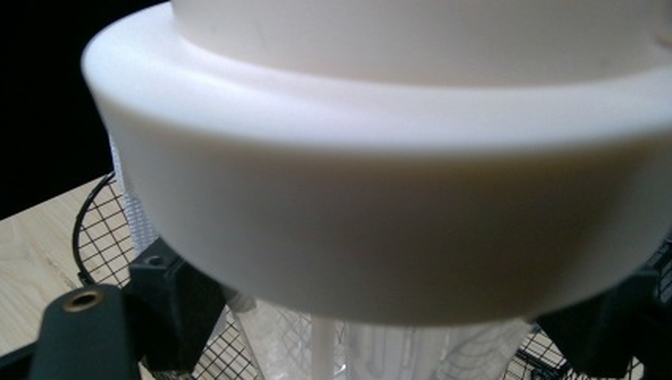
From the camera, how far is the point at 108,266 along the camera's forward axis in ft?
1.23

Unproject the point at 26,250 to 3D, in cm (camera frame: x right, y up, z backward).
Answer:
(-34.9, -6.9, -38.7)

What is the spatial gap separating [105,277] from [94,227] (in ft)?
0.30

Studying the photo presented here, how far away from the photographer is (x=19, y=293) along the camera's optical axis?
0.34 metres

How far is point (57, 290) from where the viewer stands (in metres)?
0.35

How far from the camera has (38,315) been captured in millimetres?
326

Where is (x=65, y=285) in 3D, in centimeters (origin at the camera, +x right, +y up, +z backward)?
(-27.8, -9.9, -35.3)

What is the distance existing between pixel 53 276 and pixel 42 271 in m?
0.02

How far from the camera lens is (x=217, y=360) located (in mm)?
297

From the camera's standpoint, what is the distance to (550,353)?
1.013 ft

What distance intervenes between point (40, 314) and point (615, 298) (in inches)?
17.18

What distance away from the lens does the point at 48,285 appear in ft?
1.16

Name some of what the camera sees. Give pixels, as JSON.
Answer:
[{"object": "white lid", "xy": [381, 197]}]

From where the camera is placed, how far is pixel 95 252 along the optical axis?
1.278 feet
